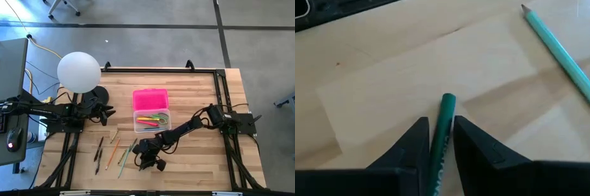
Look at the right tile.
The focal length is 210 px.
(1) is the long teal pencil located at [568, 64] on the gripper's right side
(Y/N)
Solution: Y
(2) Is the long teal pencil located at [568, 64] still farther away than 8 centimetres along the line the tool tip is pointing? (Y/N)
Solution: N
